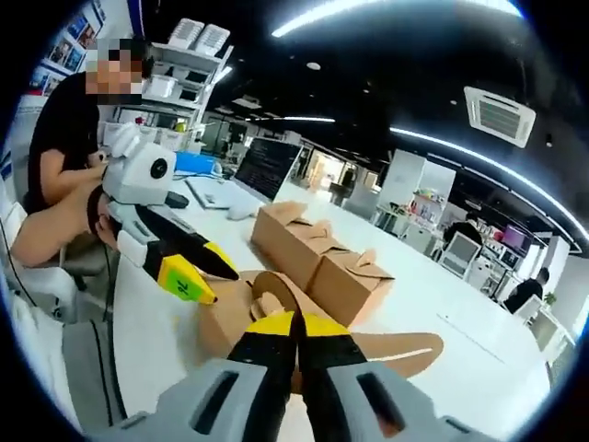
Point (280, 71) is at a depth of 289.7 centimetres.
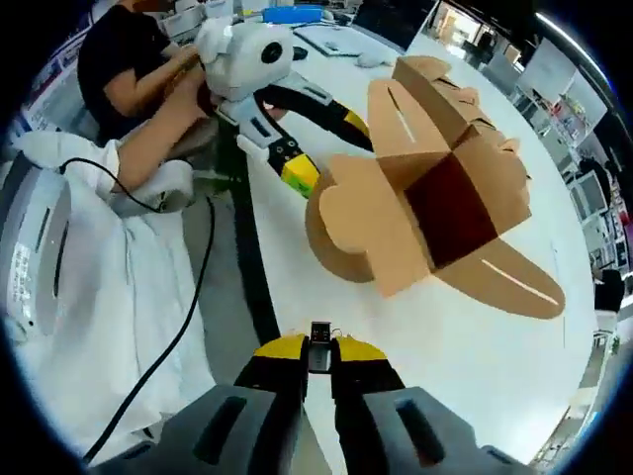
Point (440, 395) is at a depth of 15.9 centimetres.
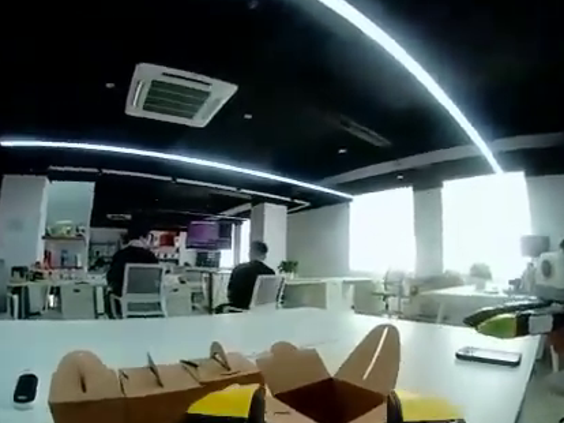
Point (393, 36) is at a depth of 163.7 centimetres.
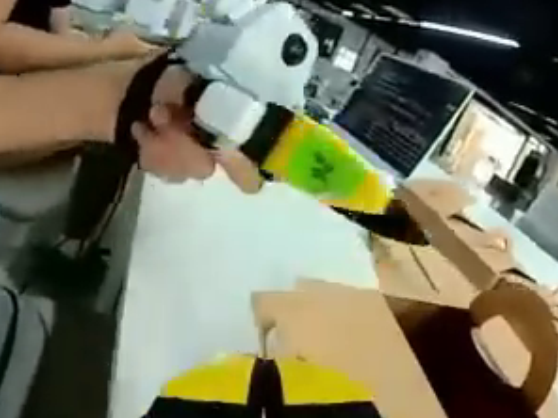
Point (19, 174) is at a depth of 63.1 centimetres.
